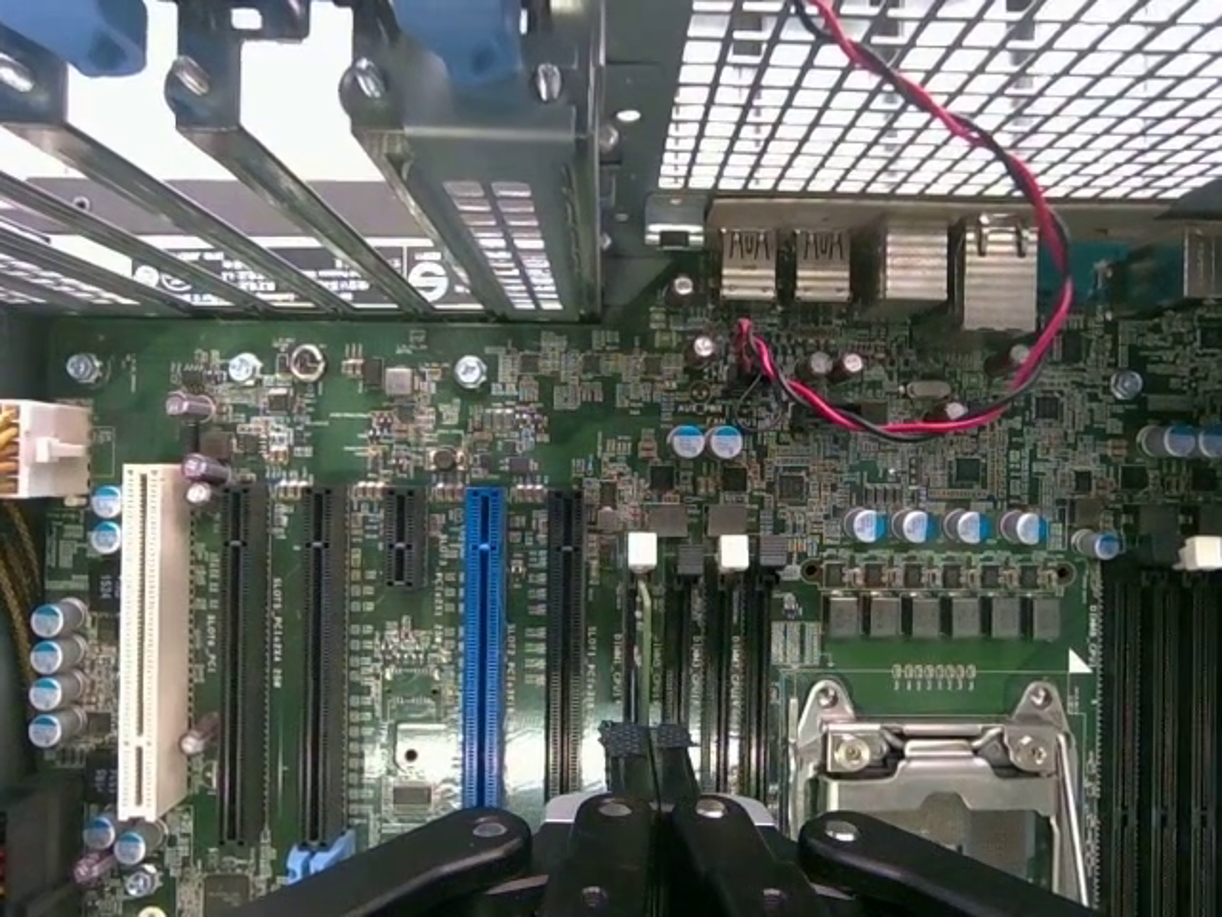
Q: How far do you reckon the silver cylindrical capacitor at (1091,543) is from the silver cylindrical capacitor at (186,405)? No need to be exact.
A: 23 cm
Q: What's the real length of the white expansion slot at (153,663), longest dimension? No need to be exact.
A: 9 cm
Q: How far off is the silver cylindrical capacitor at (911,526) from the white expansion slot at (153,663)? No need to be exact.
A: 19 cm
